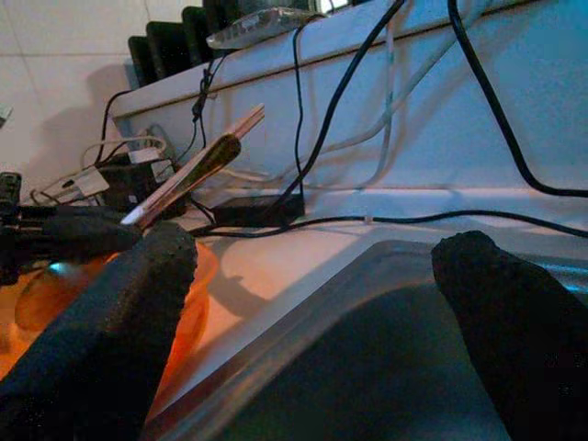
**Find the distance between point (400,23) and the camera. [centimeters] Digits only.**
33.5

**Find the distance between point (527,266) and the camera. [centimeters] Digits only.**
7.7

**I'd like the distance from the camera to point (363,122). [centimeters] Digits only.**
41.5

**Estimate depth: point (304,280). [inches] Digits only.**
13.6

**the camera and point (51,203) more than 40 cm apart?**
yep

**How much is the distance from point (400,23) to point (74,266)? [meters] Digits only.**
0.346

